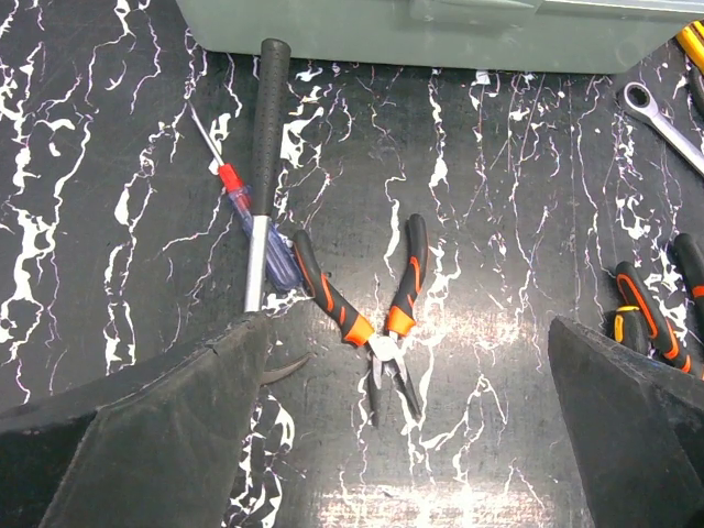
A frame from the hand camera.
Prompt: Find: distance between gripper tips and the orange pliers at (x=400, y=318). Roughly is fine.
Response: Approximately 20 centimetres

